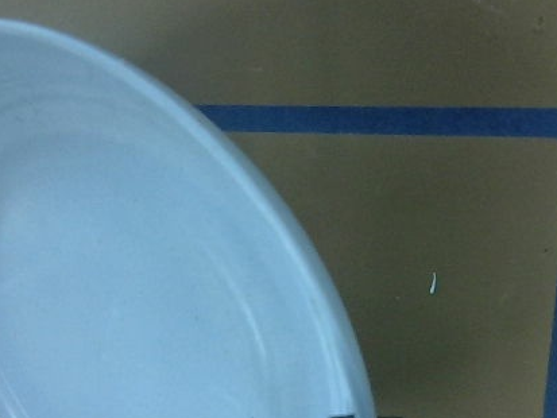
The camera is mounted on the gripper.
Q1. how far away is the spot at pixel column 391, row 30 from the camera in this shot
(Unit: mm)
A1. The camera is 215 millimetres from the spot at pixel column 391, row 30.

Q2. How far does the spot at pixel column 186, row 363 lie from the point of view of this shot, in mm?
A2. That's 185 millimetres.

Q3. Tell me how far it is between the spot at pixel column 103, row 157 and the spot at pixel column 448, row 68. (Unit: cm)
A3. Somewhere around 11.7 centimetres.

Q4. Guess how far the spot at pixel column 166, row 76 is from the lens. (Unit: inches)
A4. About 9.5 inches.

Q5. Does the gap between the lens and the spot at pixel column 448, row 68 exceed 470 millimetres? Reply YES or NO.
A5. NO

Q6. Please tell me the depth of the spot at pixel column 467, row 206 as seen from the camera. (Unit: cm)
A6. Looks like 22.2 centimetres.

